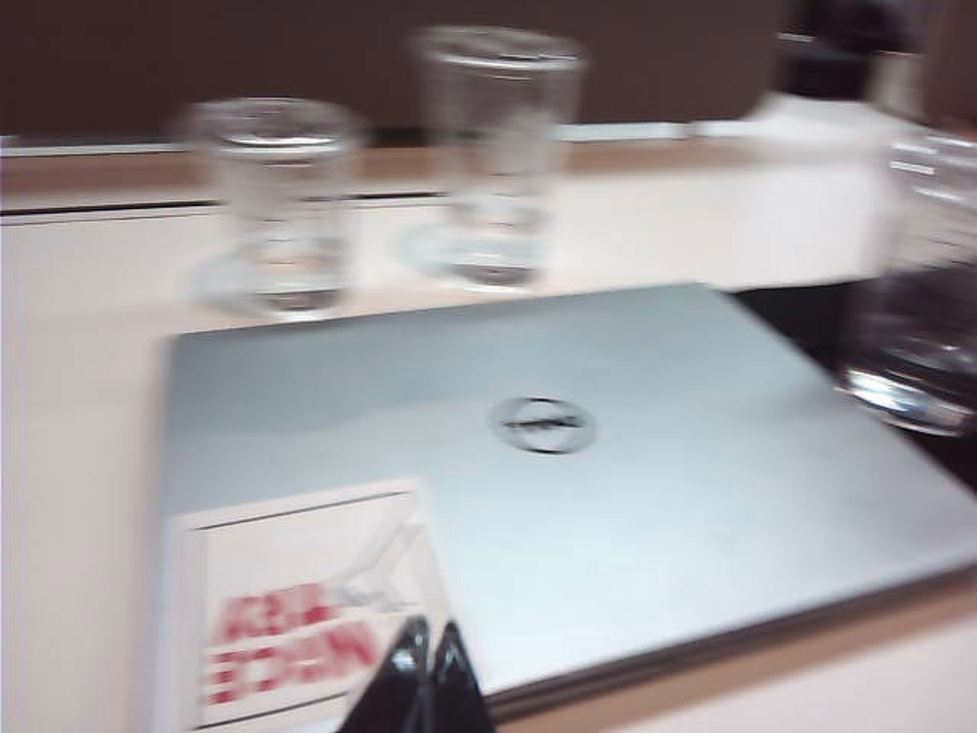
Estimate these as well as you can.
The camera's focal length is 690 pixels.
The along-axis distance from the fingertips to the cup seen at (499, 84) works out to 13.6 in.
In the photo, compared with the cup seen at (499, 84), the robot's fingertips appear lower.
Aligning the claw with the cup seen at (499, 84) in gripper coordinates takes 0.2 in to the right and 1.2 in up.
